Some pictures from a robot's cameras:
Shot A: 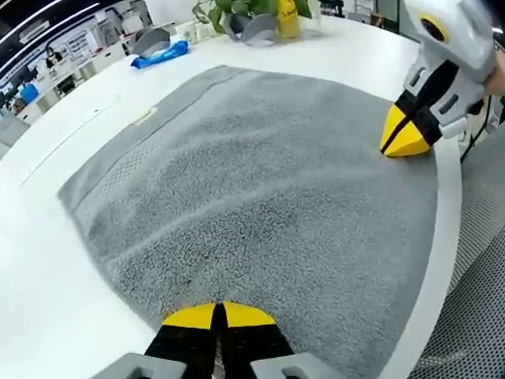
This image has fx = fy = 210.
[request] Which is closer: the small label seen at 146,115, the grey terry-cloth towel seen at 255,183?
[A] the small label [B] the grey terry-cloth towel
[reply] [B]
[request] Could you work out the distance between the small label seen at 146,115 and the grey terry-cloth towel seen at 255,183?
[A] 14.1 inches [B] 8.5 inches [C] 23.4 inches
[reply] [B]
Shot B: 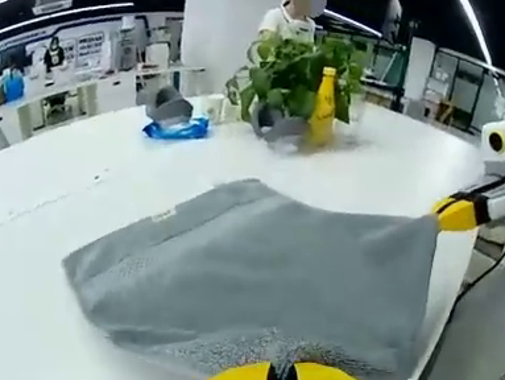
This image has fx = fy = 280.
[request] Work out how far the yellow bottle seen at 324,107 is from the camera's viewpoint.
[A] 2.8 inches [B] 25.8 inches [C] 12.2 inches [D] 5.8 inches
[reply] [B]
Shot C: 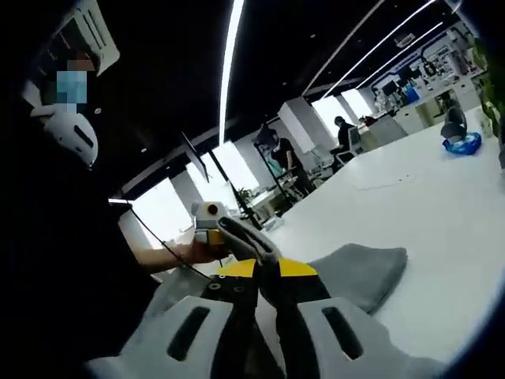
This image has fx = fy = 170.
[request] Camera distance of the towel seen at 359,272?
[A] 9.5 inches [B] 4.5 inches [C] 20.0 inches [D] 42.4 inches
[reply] [A]
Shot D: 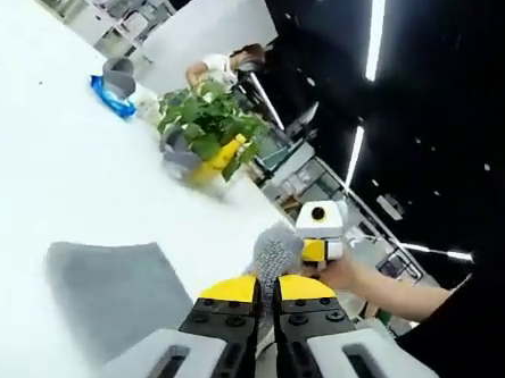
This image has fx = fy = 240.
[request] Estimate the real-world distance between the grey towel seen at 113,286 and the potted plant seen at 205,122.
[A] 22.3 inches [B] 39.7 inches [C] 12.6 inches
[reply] [A]
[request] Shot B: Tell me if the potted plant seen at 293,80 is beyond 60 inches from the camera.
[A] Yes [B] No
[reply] [B]
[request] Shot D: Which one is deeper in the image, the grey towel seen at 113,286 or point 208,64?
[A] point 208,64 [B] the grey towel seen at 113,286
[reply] [A]
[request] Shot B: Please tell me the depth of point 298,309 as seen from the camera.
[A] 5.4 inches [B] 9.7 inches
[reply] [B]
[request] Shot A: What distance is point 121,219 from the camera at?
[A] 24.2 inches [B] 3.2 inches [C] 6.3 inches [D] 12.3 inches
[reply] [C]
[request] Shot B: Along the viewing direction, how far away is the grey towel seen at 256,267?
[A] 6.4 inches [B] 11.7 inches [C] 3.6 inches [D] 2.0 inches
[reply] [B]
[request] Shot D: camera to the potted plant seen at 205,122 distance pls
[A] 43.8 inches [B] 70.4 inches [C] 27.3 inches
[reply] [C]
